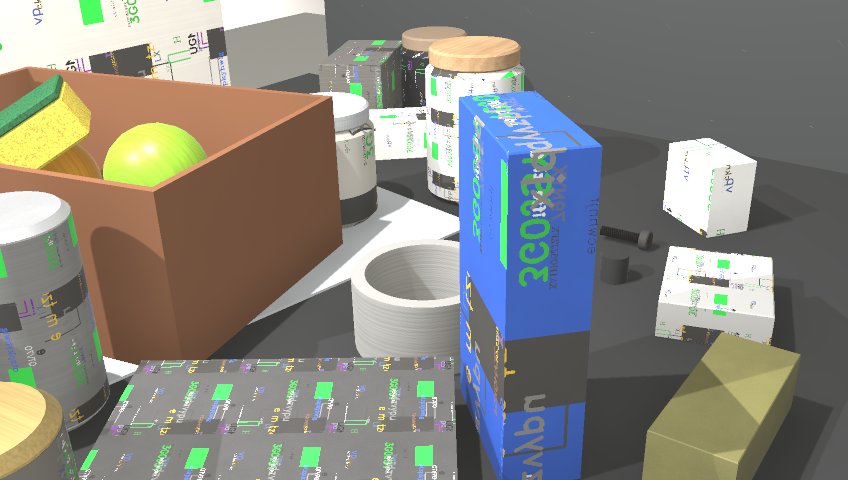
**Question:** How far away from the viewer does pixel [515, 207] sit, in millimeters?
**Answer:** 357mm

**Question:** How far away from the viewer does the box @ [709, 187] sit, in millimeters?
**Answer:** 661mm

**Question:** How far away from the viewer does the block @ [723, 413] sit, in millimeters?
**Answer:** 416mm

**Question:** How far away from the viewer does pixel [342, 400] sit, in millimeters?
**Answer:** 437mm

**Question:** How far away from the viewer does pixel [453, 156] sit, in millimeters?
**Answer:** 727mm

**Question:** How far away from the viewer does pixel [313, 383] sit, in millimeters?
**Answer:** 451mm

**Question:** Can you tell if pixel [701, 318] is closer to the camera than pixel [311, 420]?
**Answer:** No

